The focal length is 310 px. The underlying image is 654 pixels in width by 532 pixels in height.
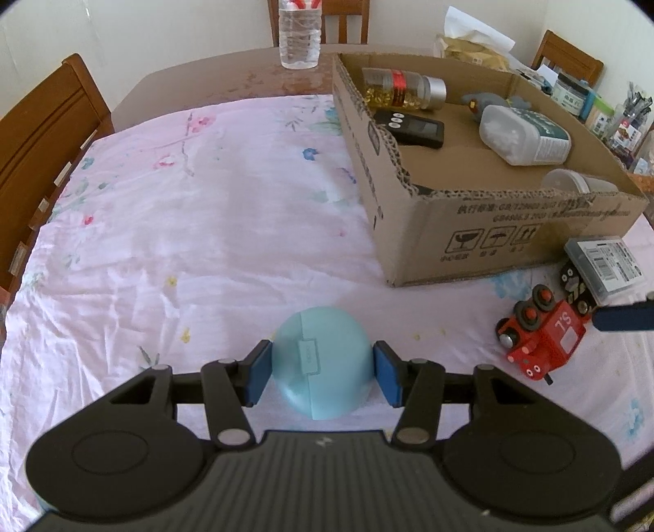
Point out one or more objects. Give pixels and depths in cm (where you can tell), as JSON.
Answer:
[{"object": "clear cup", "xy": [572, 182]}, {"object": "white jar", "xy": [525, 135], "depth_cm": 19.9}, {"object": "water bottle", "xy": [298, 34]}, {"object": "cardboard box", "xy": [510, 228], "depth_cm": 14.6}, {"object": "pill bottle", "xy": [403, 88], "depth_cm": 25.5}, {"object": "round light-blue case", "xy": [322, 360], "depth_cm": 13.1}]

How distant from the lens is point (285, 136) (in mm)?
273

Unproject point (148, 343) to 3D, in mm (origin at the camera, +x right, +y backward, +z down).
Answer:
(-105, -158, 41)

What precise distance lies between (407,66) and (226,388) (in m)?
0.350

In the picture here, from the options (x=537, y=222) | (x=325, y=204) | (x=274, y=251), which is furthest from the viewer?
(x=325, y=204)

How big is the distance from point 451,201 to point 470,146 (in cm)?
18.5

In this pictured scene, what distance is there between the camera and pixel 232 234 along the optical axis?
0.668 feet

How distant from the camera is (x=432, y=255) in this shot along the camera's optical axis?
0.517 feet

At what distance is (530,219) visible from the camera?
0.141 metres

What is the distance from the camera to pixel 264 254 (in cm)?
19.5

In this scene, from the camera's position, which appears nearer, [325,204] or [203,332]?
[203,332]

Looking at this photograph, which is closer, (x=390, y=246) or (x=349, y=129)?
(x=390, y=246)

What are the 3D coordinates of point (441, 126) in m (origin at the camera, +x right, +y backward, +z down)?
(0.113, -0.251, -0.142)

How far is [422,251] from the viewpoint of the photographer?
0.153 metres

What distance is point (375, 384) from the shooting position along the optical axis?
5.94 inches

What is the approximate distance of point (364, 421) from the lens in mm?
141

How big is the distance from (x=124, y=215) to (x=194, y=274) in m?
0.105

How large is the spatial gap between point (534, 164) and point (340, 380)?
0.258 meters
